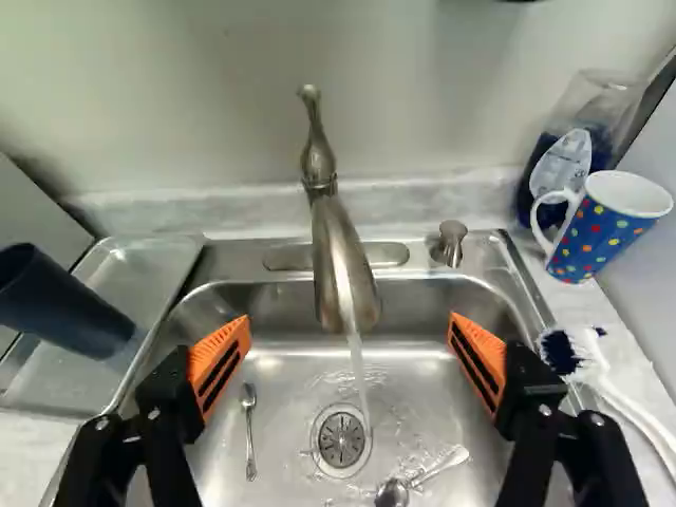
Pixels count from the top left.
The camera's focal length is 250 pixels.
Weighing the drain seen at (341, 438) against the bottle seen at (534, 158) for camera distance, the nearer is the bottle.
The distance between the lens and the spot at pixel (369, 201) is forty-six centimetres.
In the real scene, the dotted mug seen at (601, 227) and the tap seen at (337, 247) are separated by thirty-three centimetres, point to point.
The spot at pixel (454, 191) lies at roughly forty-four centimetres from the camera.
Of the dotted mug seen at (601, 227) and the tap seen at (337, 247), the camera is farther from the dotted mug.
